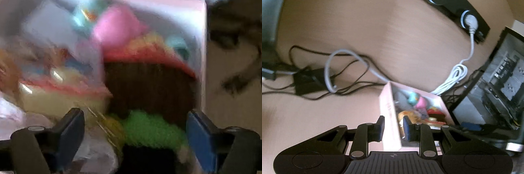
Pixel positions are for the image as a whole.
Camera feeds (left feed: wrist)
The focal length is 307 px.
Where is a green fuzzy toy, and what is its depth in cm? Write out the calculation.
Pixel: (154, 129)
Opposite edges: (150, 147), (155, 114)
Size in pixels = √((155 − 150)² + (147 − 114)²) = 33 px
True size ≈ 2.2 cm
Depth = focal length × true size ÷ size in pixels = 307 × 2.2 ÷ 33 = 20.5 cm
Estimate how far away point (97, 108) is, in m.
0.18
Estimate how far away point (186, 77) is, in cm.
21.6
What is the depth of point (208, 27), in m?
0.32
